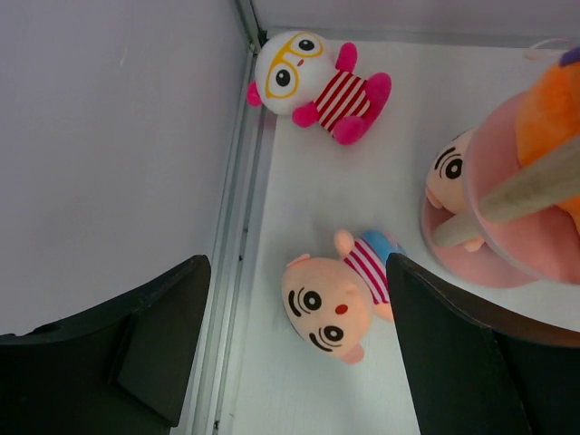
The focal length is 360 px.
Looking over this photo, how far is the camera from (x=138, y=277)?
0.368 meters

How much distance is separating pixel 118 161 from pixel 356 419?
415mm

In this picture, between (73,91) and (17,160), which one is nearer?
(17,160)

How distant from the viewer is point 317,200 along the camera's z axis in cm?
51.7

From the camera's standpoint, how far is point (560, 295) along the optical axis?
1.489 feet

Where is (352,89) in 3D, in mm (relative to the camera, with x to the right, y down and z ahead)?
(79, -175, 479)

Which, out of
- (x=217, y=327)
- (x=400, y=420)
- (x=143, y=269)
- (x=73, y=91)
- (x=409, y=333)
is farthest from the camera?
(x=217, y=327)

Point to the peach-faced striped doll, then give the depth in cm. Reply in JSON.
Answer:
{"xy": [331, 299], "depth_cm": 39.6}

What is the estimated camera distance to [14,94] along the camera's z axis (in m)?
0.210

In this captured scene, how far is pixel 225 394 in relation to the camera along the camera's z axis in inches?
19.50

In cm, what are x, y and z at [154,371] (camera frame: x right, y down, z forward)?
(-3.7, 4.1, 9.4)

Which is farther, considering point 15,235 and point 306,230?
point 306,230

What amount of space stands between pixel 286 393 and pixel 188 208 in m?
0.278

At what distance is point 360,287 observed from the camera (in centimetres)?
40.9

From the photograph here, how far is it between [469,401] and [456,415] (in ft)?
0.033

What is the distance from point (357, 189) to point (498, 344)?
1.498ft

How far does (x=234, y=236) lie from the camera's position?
548 mm

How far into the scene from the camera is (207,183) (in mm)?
515
